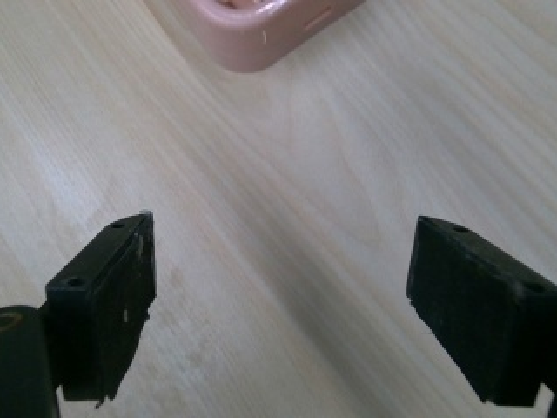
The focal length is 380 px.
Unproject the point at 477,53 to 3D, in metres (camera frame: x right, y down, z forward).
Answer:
(0.084, -0.066, 0.168)

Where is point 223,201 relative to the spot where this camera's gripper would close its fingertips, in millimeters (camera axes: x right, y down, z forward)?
(-23, -10, 50)

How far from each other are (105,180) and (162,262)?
0.045 metres

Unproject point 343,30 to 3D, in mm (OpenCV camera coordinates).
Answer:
(28, -79, 170)

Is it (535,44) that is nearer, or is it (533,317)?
(533,317)

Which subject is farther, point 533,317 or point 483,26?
point 483,26

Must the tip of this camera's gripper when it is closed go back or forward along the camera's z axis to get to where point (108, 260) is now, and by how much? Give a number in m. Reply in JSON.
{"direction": "back", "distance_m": 0.042}

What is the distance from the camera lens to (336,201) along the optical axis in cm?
16.3

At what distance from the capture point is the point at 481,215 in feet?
0.531

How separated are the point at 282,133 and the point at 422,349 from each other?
106 millimetres

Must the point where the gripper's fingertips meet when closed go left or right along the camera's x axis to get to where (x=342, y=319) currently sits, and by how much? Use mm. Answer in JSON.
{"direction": "right", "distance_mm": 27}

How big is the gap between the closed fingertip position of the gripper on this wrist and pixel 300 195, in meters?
0.053

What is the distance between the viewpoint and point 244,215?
162mm

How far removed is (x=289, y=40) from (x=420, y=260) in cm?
10.9

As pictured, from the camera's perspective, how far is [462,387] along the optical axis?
0.514 feet

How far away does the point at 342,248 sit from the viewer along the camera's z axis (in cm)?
16.1

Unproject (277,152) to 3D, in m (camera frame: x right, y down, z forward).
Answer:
(-0.001, -0.025, 0.165)

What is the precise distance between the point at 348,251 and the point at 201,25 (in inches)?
4.31

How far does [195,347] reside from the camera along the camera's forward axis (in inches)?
6.21

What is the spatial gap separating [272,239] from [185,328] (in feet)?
0.174

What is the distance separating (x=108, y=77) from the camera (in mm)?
168

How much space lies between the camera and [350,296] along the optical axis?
16.0 cm

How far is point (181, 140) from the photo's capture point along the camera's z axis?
0.165 metres

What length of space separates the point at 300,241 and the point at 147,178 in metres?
0.073
